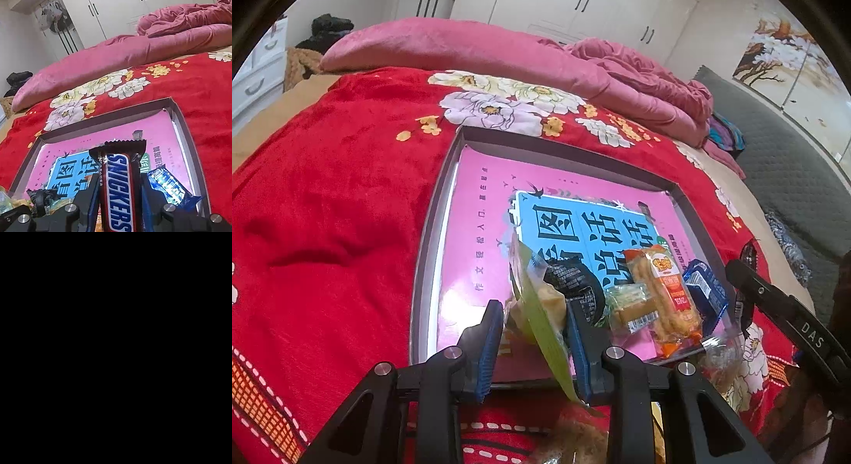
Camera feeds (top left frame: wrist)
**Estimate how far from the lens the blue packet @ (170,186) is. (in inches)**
5.5 in

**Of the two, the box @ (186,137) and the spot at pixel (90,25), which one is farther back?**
the spot at pixel (90,25)

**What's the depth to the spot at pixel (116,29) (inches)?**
90.7 in

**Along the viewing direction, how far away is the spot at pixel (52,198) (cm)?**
18.7 cm

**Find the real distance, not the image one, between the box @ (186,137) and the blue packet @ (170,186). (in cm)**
7.9 cm

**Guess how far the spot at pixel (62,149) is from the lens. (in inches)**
12.1 in

